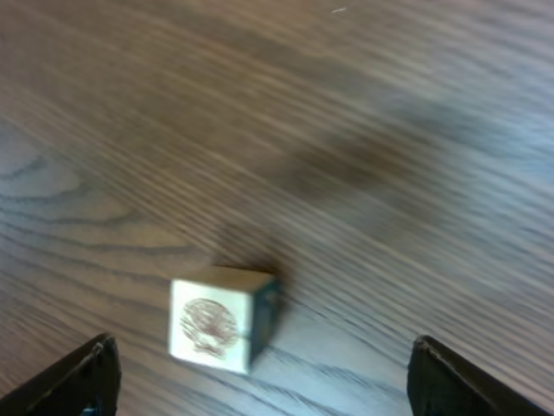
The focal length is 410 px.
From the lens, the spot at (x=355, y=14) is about 151 millimetres away.
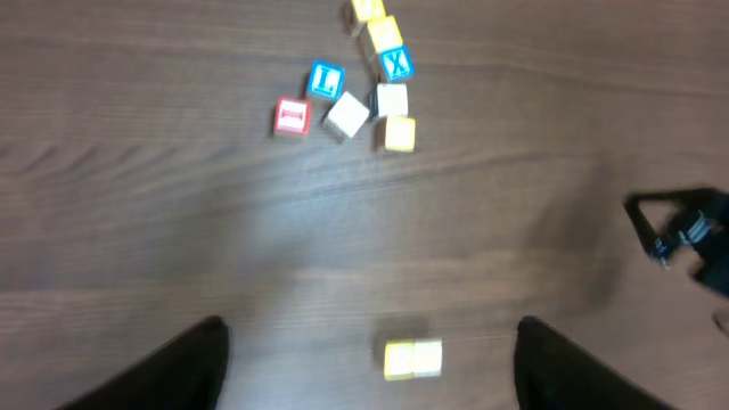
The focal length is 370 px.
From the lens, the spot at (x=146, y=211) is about 326 millimetres away.
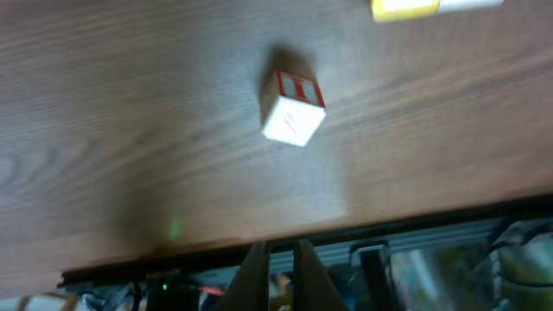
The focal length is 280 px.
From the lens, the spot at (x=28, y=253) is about 326 millimetres away.
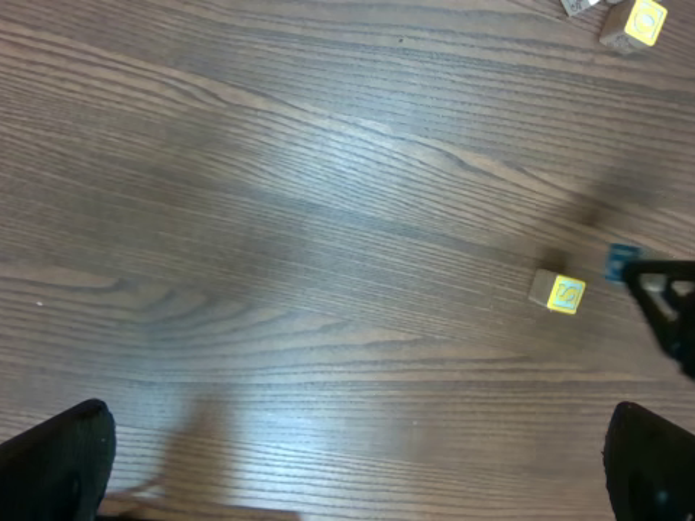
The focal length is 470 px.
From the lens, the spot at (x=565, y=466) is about 468 millimetres away.
